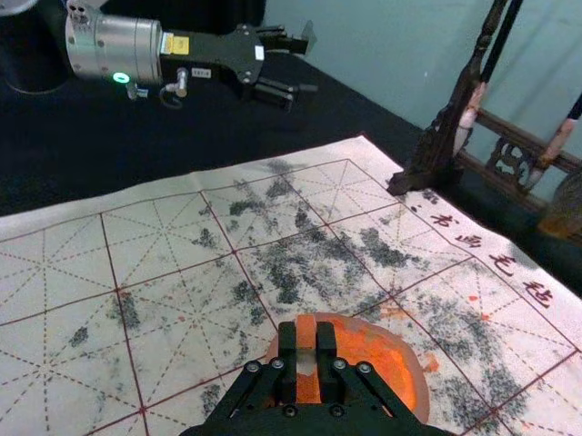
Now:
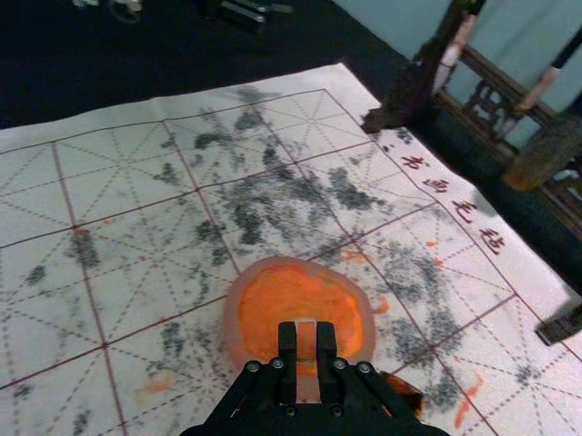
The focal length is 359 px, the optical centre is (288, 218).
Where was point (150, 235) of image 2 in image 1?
[189, 296]
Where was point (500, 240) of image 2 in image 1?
[547, 292]
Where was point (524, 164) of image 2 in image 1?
[558, 210]
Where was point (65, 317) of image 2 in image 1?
[105, 379]
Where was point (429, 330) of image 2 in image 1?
[487, 390]
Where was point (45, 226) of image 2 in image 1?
[90, 289]
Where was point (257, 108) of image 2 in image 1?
[287, 178]
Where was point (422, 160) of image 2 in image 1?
[451, 218]
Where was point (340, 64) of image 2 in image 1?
[361, 136]
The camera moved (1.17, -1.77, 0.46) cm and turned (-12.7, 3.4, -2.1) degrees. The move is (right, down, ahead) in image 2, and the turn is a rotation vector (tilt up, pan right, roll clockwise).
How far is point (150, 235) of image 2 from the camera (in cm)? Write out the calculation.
In image 1: (189, 296)
Lens distortion: small
Without the rotation = (189, 296) rotated by (12.7, -3.4, 2.1) degrees = (167, 212)
Parallax in y = 212 - 235 = -23 px
Pixels from centre = 212 - 218 = -6 px
Depth = (focal length * move down - pixels from centre * move ahead) / parallax = (359 * (-1.77) - (-6) * 0.46) / (-23) = (-635.43 - (-2.76)) / (-23) = -632.67 / (-23) = 27.5 cm
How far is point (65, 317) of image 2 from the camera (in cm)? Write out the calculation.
In image 1: (105, 379)
Lens distortion: small
Without the rotation = (105, 379) rotated by (12.7, -3.4, 2.1) degrees = (87, 287)
Parallax in y = 287 - 317 = -30 px
Pixels from centre = 287 - 218 = 69 px
Depth = (focal length * move down - pixels from centre * move ahead) / parallax = (359 * (-1.77) - 69 * 0.46) / (-30) = (-635.43 - 31.74) / (-30) = -667.17 / (-30) = 22.2 cm
